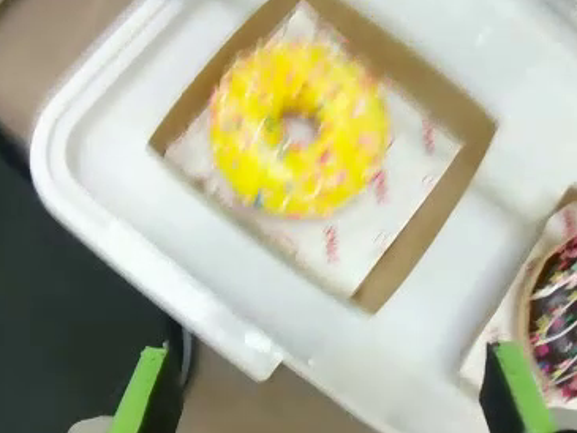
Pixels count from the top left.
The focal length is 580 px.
The range from the camera to the point at (479, 269) is 11.3 inches.
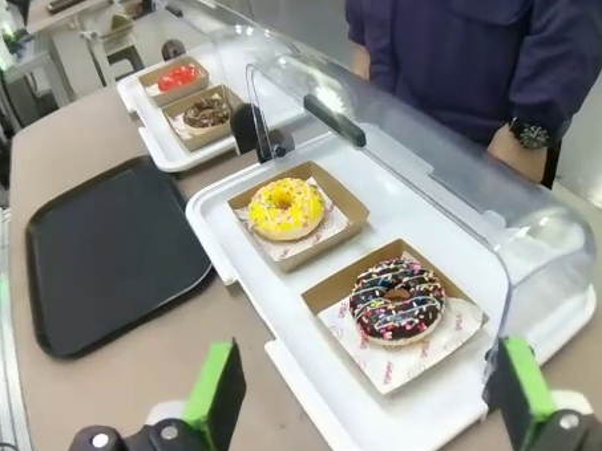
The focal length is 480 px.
The range from the camera to the point at (114, 417) is 18.0 inches.
